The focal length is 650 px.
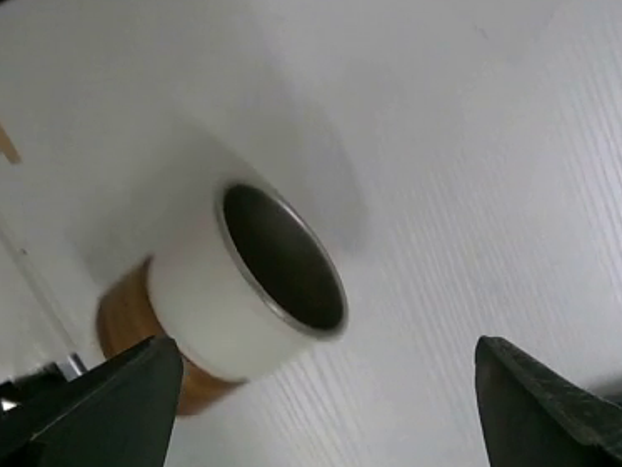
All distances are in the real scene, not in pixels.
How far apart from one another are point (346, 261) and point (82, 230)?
127 mm

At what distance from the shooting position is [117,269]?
1.055 ft

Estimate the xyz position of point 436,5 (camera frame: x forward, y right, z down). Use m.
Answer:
(0.264, 0.050, -0.091)

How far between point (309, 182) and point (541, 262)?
11.0 cm

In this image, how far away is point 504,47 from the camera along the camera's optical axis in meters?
0.265

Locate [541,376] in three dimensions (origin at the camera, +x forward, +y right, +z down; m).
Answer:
(0.111, 0.040, 0.025)

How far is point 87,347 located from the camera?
33.8 centimetres

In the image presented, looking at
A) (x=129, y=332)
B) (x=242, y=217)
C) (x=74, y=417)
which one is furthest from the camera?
(x=242, y=217)

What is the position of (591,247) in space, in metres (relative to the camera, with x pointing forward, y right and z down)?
(0.284, 0.125, 0.006)

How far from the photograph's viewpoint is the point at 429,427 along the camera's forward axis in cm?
32.4

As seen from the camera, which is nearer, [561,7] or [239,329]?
[239,329]

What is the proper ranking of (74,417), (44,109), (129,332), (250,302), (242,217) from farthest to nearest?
(44,109) > (242,217) > (129,332) > (250,302) > (74,417)

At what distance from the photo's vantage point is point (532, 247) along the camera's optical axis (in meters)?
0.288

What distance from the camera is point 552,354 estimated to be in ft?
0.989

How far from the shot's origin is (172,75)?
28.8 centimetres

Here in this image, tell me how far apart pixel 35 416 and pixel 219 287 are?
0.414ft

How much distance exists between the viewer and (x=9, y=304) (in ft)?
1.103

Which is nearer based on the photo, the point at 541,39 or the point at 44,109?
the point at 541,39

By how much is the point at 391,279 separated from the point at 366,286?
1.2 cm

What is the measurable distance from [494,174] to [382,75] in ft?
0.209

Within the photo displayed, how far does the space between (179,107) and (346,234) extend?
0.302 ft

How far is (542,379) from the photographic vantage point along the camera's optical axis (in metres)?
0.108

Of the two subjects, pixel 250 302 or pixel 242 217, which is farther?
pixel 242 217
